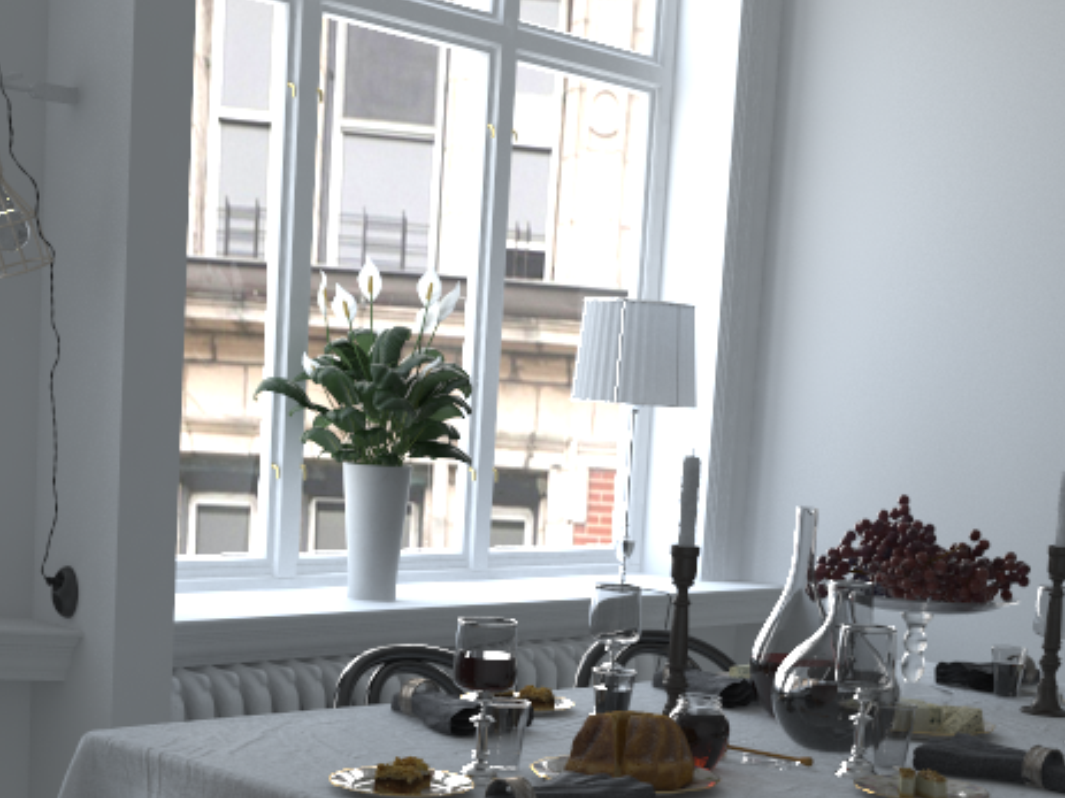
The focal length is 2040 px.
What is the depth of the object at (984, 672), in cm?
397.6
